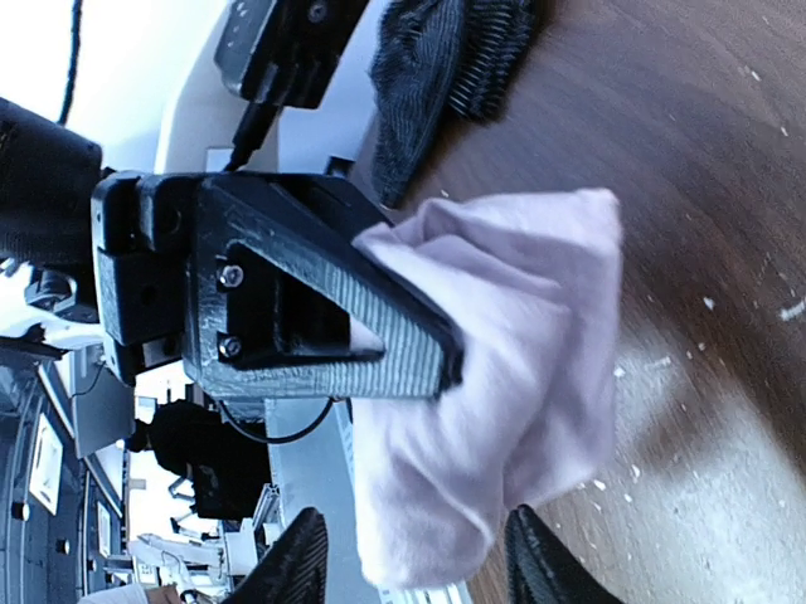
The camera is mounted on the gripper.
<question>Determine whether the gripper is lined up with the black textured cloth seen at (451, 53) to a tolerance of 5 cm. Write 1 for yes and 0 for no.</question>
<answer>0</answer>
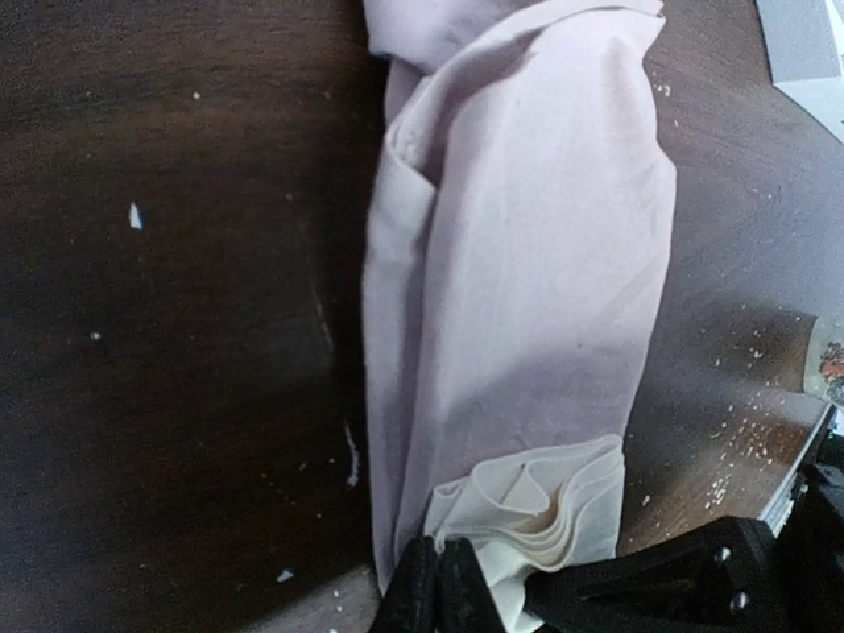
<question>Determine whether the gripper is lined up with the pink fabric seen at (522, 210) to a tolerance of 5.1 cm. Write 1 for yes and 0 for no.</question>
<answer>0</answer>
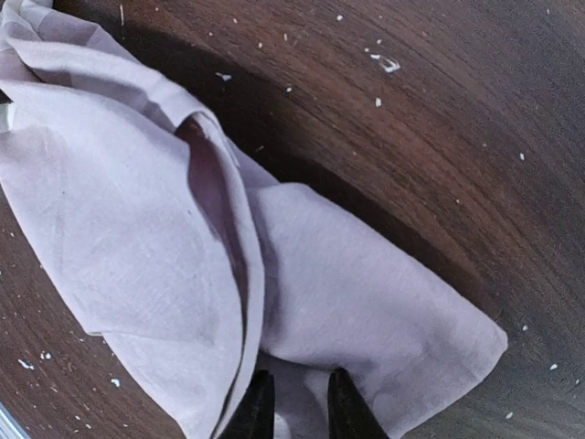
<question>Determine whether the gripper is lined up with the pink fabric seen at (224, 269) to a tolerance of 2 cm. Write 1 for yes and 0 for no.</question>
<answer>0</answer>
